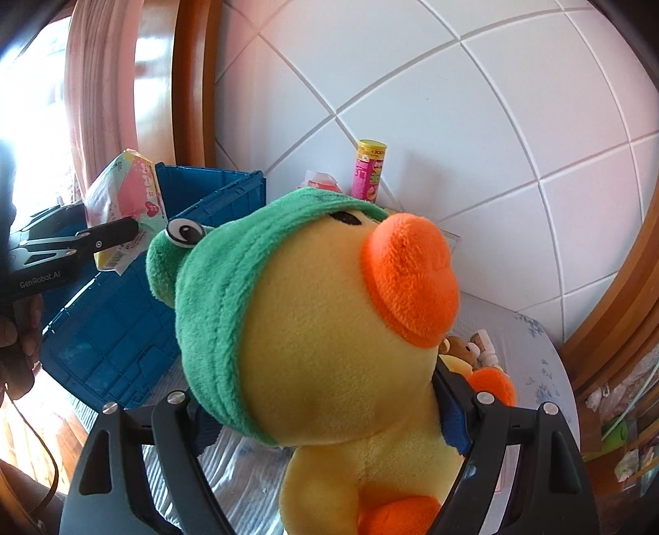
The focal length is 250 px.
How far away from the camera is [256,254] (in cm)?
6.4

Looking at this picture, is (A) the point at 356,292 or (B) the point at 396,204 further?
(B) the point at 396,204

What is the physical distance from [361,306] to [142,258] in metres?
0.36

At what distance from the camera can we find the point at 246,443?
0.37 m

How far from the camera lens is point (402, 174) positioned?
647 millimetres

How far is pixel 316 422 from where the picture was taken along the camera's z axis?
6.4 cm

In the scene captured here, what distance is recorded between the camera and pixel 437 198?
64.5 cm

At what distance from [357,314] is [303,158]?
2.539ft

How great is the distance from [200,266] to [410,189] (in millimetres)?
700

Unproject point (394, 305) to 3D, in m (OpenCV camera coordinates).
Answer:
(0.018, 0.007, 0.067)

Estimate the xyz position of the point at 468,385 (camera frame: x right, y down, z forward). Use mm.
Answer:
(54, 42, 81)

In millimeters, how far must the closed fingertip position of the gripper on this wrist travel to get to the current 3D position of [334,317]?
70

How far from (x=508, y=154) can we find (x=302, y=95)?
23.70 inches

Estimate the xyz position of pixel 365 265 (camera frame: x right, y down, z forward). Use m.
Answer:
(0.011, -0.004, 0.073)

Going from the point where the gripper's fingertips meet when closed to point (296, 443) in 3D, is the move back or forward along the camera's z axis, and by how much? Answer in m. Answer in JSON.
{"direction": "back", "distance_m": 0.062}

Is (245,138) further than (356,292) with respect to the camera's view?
Yes

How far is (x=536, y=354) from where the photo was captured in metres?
0.58

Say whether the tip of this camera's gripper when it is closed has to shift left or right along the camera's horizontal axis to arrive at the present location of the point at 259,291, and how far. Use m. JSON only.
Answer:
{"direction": "left", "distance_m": 0.018}

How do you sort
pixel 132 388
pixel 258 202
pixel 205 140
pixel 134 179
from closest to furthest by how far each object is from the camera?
pixel 134 179 < pixel 132 388 < pixel 258 202 < pixel 205 140

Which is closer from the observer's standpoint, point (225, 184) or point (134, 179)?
point (134, 179)

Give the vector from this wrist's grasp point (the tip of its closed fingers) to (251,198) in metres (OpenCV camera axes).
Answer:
(-0.171, -0.212, 0.390)

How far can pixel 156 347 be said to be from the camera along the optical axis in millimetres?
348

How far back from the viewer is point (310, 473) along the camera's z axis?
7.0cm

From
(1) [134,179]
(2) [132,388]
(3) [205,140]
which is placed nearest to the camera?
(1) [134,179]

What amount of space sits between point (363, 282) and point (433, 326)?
0.03 meters

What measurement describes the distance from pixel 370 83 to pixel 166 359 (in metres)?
0.80

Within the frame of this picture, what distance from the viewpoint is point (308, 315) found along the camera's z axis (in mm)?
63
